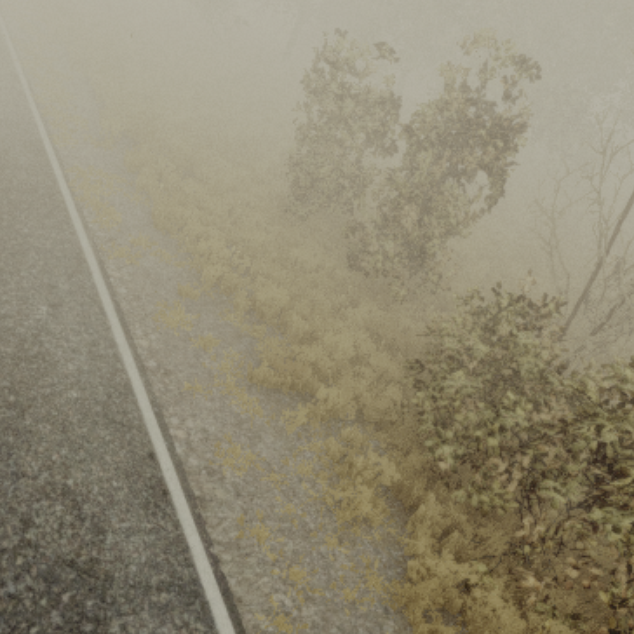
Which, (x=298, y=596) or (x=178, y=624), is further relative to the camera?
(x=298, y=596)

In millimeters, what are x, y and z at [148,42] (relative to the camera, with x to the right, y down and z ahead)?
(-7804, -12146, 26754)

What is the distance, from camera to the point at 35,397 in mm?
6524

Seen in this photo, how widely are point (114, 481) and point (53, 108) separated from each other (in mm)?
13344

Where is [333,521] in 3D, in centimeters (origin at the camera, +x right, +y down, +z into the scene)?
(20, 267, 701)

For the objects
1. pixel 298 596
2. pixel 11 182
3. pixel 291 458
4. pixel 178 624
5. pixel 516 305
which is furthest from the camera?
pixel 11 182

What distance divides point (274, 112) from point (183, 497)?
18.6 m

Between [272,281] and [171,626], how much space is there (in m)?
7.71

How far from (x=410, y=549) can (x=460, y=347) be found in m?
3.17

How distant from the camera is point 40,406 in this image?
644 cm

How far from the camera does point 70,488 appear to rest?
18.5 ft

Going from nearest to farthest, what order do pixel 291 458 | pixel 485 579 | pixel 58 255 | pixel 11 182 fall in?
pixel 485 579 < pixel 291 458 < pixel 58 255 < pixel 11 182

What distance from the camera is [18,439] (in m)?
5.88

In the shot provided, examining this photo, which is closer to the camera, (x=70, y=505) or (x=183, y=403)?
(x=70, y=505)

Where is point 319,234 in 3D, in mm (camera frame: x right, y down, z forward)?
(-38, -1897, 14217)

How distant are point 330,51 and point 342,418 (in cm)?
937

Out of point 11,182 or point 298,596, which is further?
point 11,182

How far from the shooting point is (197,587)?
5.30 metres

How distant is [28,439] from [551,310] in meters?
7.33

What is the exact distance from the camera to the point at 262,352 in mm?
9642

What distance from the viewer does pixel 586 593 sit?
7363mm

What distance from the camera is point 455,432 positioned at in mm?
7895

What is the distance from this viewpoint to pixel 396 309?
497 inches
